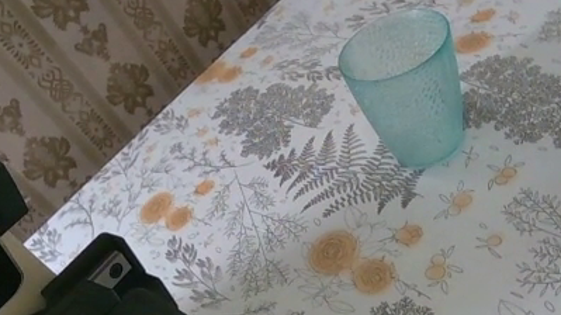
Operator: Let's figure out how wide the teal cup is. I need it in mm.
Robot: roughly 67 millimetres
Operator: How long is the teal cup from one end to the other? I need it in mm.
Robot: roughly 111 millimetres
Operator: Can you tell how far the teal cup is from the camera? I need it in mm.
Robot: roughly 386 millimetres
